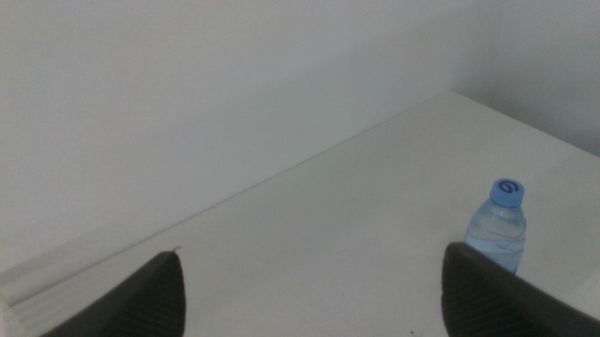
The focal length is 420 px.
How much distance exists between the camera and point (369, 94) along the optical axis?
77.6 centimetres

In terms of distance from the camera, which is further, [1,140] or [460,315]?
[1,140]

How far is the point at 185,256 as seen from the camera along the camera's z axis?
63.2 centimetres

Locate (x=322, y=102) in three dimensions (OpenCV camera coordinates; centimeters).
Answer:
(3.0, -11.7, 72.2)

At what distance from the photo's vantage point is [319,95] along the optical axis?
708 millimetres

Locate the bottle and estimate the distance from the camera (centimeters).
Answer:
[499, 229], 45.9 centimeters

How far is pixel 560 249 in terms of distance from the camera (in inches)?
22.21

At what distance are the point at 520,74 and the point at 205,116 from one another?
686mm

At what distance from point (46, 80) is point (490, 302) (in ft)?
1.71

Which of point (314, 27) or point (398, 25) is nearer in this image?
point (314, 27)

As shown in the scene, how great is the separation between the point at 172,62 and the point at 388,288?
0.40 metres

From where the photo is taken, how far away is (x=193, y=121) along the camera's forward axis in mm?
605

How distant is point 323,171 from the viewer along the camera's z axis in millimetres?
739

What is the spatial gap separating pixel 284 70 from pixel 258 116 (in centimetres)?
8.2

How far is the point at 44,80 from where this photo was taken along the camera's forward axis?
1.558 ft

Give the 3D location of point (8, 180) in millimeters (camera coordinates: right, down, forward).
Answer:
(-355, 11, 511)

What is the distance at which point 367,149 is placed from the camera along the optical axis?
30.33 inches

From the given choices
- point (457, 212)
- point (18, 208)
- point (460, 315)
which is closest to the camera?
point (460, 315)
